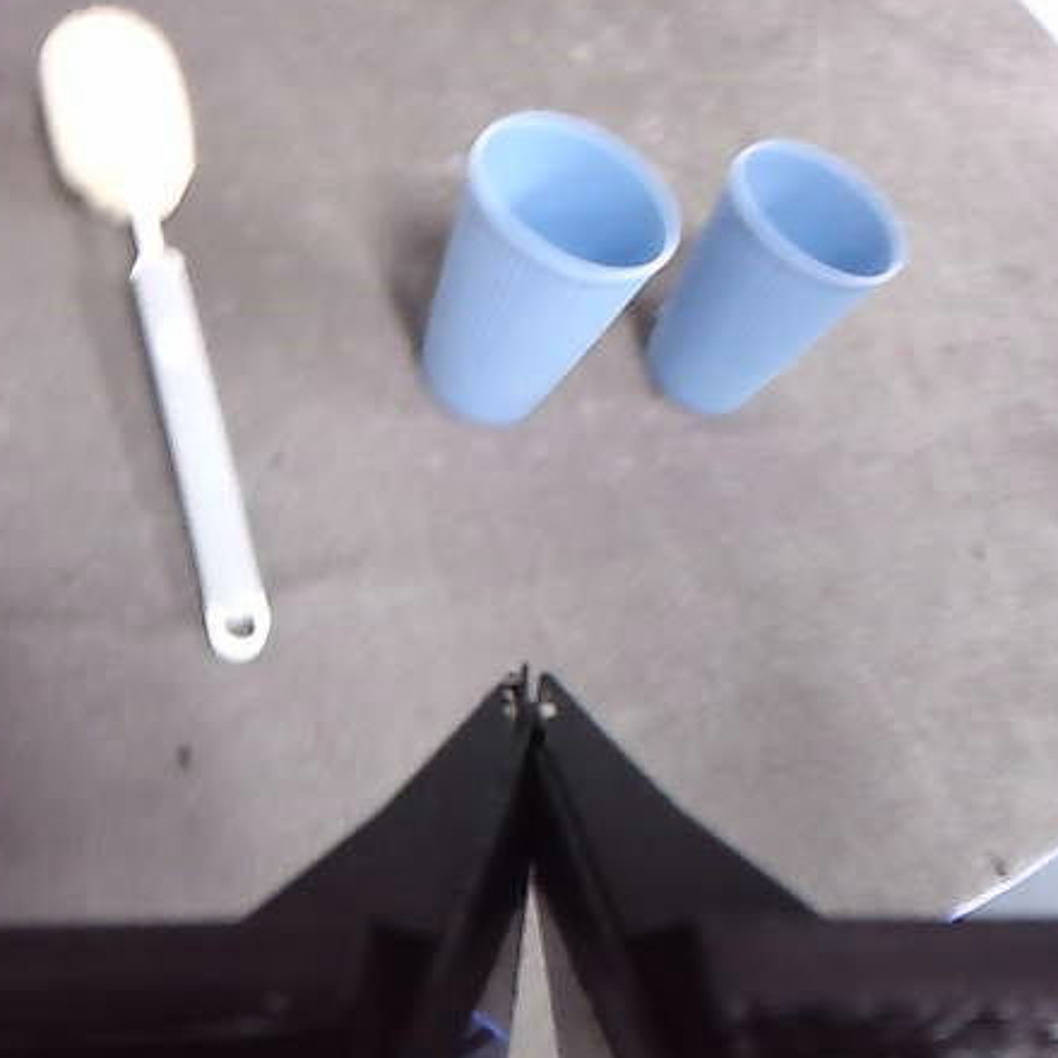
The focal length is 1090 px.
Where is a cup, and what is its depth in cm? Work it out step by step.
Location: (566, 227)
Edge pixels: (424, 369), (621, 142)
Apparent span = sqrt((621 - 424)**2 + (369 - 142)**2) = 301 px
True span ~ 12.2 cm
Distance = focal length * true span / apparent span = 1090 * 12.2 / 301 = 44.2 cm
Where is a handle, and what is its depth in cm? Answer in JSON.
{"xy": [234, 597], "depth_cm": 37.3}
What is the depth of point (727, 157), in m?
0.670
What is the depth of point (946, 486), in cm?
56.9
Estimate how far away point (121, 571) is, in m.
0.373
